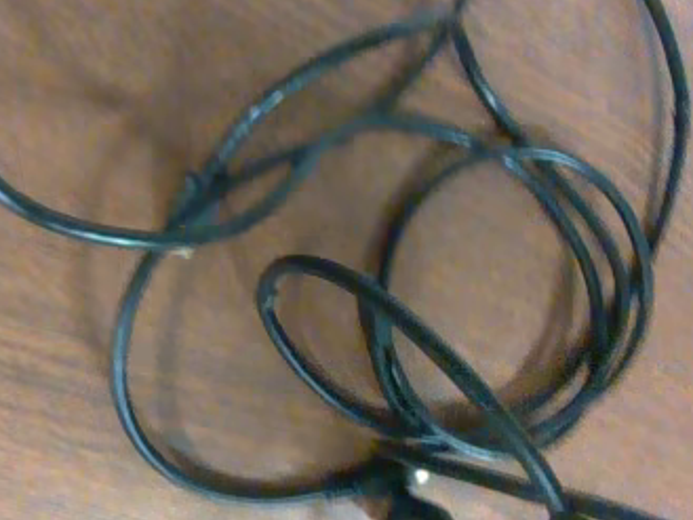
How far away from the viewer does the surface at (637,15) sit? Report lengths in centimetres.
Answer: 35.2
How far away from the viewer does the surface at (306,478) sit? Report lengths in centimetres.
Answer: 27.2
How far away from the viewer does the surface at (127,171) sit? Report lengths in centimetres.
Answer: 23.8
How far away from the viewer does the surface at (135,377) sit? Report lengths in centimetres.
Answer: 23.9
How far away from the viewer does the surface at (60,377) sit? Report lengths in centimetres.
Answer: 22.6
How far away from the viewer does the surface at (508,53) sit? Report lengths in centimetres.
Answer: 31.7
